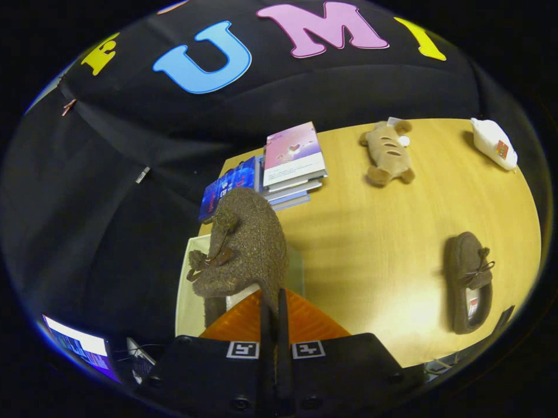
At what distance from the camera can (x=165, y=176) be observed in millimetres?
947

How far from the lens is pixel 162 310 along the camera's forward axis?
72.6cm

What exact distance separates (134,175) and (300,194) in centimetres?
93.1

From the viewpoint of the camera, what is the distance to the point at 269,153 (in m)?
0.542

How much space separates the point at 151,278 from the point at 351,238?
947mm

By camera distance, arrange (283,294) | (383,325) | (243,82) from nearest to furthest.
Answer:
(283,294)
(383,325)
(243,82)

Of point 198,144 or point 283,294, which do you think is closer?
point 283,294

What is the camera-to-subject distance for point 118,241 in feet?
2.198

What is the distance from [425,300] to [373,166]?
35.5 cm

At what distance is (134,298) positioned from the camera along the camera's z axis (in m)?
0.633

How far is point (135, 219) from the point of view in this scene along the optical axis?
2.568 ft

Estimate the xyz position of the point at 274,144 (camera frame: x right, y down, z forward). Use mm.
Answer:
(-15, -228, 560)

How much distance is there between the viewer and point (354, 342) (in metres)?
0.058

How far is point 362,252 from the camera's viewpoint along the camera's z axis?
1.191 feet

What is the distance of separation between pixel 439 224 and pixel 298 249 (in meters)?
0.335

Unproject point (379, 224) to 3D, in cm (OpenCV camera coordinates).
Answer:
(22.1, 3.7, 37.7)

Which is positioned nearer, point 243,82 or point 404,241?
point 404,241

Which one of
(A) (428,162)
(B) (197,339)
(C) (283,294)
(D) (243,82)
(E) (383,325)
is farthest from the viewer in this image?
(D) (243,82)

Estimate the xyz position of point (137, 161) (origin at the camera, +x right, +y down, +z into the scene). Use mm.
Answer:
(-790, -316, 826)

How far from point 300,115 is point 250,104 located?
19.8 cm

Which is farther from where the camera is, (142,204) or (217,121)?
(142,204)

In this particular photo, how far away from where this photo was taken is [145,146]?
784mm

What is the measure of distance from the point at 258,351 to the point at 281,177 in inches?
16.92
